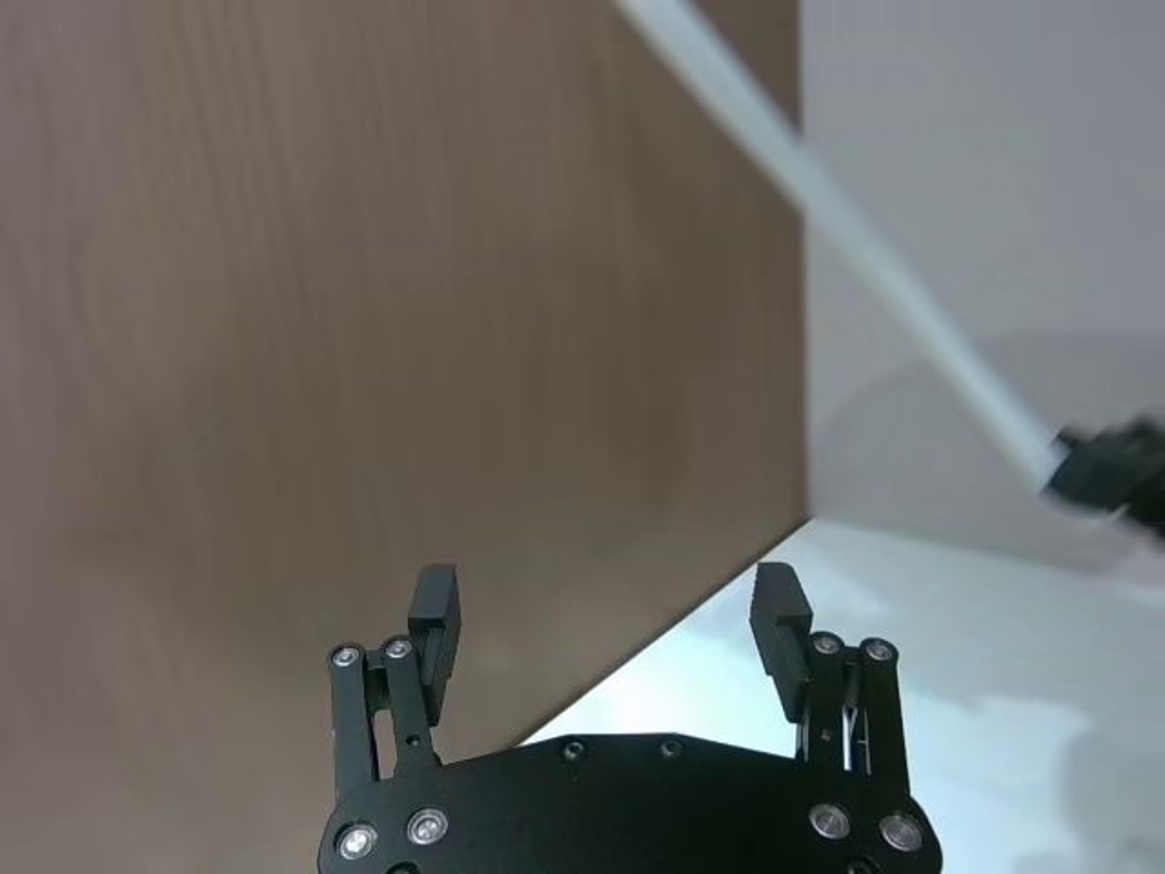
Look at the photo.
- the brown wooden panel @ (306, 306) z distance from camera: 37.7 cm
